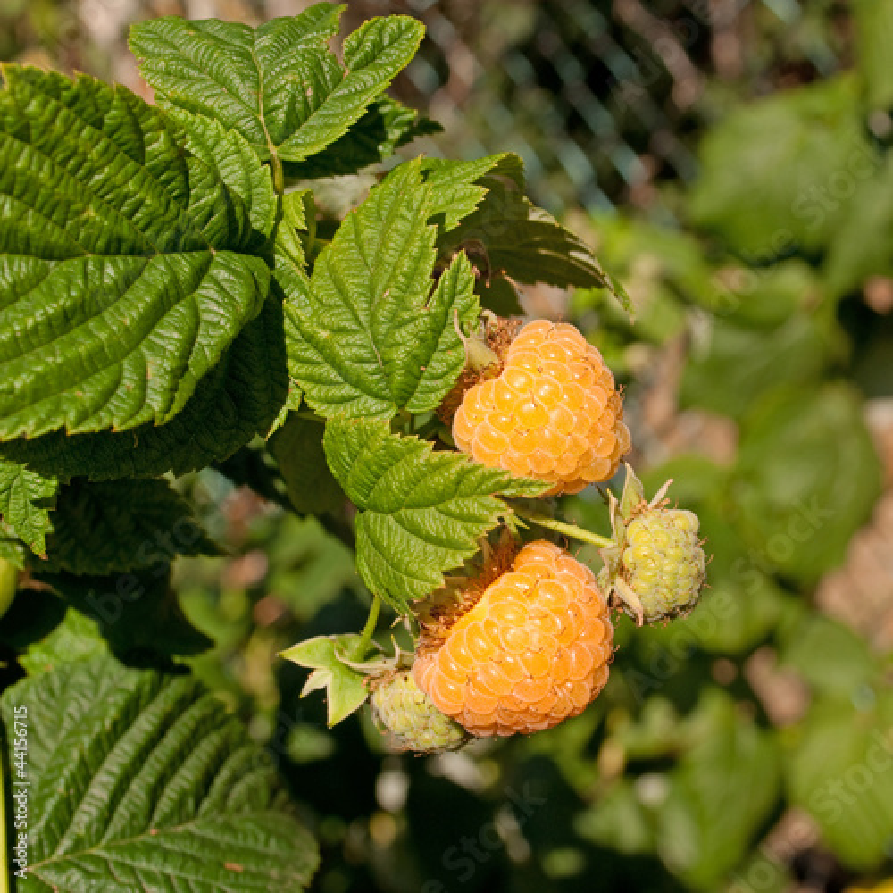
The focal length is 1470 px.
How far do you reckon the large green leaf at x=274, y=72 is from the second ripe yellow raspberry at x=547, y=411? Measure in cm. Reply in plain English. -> Between the large green leaf at x=274, y=72 and the second ripe yellow raspberry at x=547, y=411, the distance is 5.5 cm.
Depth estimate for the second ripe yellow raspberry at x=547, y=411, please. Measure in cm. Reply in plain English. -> The estimated depth of the second ripe yellow raspberry at x=547, y=411 from the camera is 16.2 cm.
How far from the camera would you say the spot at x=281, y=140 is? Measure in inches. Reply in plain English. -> The camera is separated from the spot at x=281, y=140 by 7.0 in.
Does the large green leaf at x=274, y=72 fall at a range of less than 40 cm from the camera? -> Yes
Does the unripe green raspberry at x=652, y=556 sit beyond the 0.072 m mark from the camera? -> Yes
